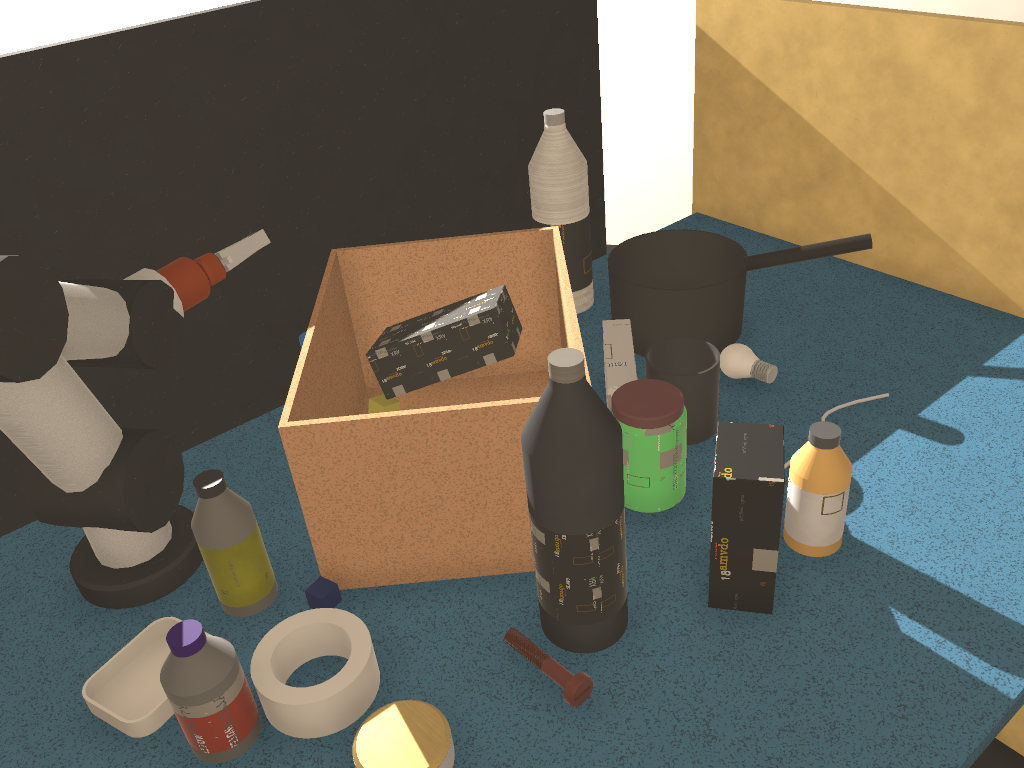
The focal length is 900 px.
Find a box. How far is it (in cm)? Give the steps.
Position in the image: (446, 342)
Opposite edges: (373, 369), (517, 317)
Size in pixels = sqrt((517 - 373)**2 + (369 - 317)**2) = 153 px
Physical size ~ 17.9 cm
Distance from the camera = focal length * physical size / size in pixels = 900 * 17.9 / 153 = 105.3 cm
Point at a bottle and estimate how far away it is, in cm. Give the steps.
Position in the image: (576, 510)
Opposite edges: (528, 502), (623, 498)
Size in pixels = sqrt((623 - 528)**2 + (502 - 498)**2) = 95 px
Physical size ~ 8.3 cm
Distance from the camera = focal length * physical size / size in pixels = 900 * 8.3 / 95 = 78.6 cm
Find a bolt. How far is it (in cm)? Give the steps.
Position in the image: (554, 670)
Opposite edges: (523, 635), (587, 698)
Size in pixels = sqrt((587 - 523)**2 + (698 - 635)**2) = 90 px
Physical size ~ 8.7 cm
Distance from the camera = focal length * physical size / size in pixels = 900 * 8.7 / 90 = 87.0 cm
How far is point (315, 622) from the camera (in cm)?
87.5
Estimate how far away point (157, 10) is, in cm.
364.9
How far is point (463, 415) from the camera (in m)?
0.856
